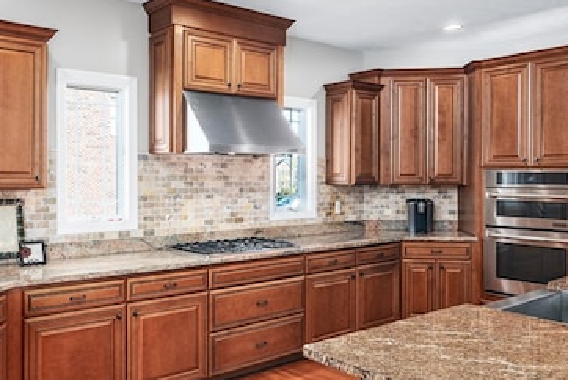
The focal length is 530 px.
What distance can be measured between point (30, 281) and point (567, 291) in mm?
2762

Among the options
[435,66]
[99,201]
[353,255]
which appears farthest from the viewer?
[435,66]

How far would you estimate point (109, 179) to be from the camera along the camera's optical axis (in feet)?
12.4

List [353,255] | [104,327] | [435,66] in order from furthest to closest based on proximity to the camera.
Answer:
[435,66] → [353,255] → [104,327]

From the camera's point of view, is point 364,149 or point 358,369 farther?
point 364,149

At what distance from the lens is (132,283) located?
3.22 meters

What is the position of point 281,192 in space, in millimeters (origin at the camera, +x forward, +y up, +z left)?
(5073, -20, 41)

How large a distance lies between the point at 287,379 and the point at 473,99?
10.2 ft

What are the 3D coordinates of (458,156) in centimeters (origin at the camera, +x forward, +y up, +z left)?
(537, 33, -165)

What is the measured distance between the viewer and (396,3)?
418 centimetres

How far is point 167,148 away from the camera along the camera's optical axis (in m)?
3.77

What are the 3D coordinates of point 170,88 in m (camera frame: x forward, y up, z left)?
(3.75, 0.73, 0.83)

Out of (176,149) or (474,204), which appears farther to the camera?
(474,204)

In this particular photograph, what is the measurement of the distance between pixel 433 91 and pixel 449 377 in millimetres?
4154

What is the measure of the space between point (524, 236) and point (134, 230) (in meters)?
3.32

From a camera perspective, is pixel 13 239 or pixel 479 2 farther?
pixel 479 2

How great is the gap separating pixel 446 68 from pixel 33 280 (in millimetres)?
4244

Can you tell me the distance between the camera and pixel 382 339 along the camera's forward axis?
1942mm

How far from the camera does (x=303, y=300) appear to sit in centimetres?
430

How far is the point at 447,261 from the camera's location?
5.16 metres

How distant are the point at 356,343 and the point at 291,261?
7.57 ft

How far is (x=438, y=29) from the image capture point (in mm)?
4954

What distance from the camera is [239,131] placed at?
3.89 metres
